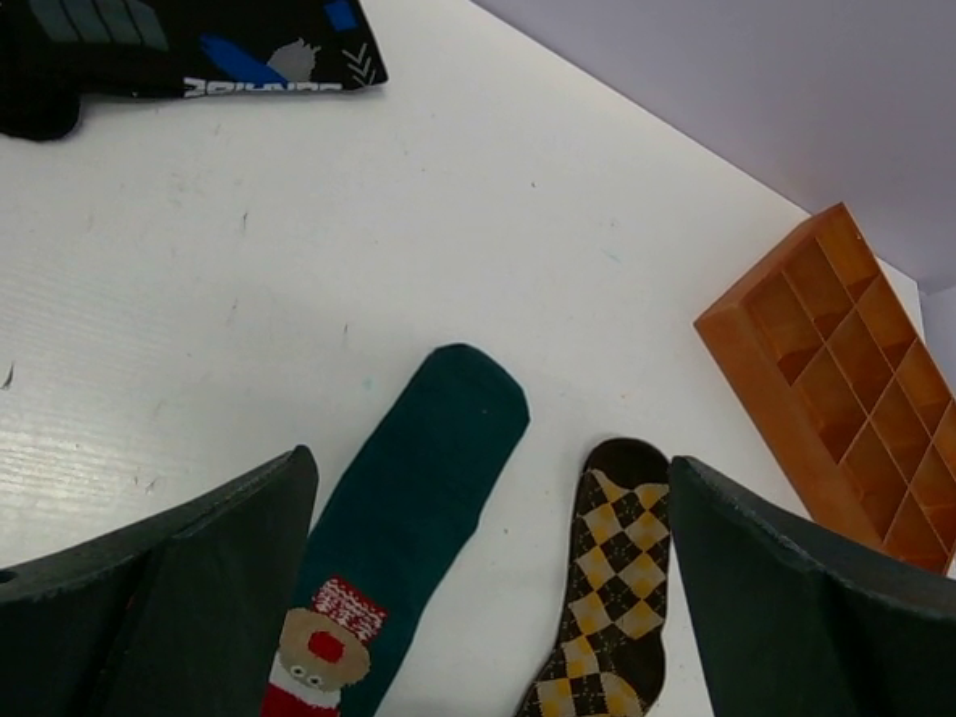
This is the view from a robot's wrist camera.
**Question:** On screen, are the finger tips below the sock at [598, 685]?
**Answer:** no

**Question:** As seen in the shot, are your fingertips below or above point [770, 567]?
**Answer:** above

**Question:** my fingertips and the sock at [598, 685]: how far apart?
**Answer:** 325 millimetres

